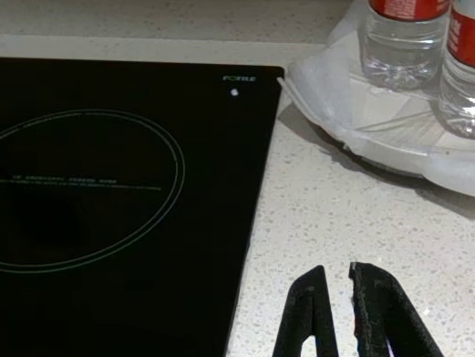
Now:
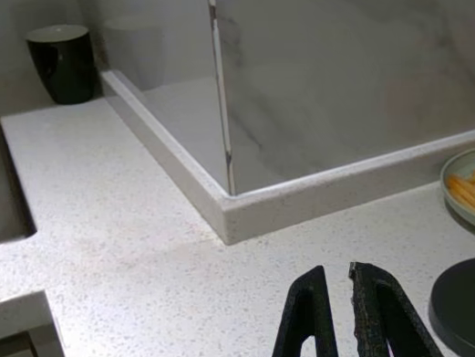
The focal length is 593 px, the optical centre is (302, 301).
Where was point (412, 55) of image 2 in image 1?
out of view
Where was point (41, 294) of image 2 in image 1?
out of view
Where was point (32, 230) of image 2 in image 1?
out of view
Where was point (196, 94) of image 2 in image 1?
out of view
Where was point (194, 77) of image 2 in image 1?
out of view
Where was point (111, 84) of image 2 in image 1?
out of view
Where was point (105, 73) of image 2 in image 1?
out of view
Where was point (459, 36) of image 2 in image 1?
out of view
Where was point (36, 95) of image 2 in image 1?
out of view
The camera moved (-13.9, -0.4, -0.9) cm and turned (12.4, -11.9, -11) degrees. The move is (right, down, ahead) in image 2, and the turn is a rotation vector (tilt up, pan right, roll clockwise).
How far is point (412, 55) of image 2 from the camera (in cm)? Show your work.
Match in image 1: out of view, so can't triangulate
Estimated depth ~ 57.7 cm
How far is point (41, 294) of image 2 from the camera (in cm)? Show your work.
Match in image 1: out of view, so can't triangulate
Estimated depth ~ 52.4 cm
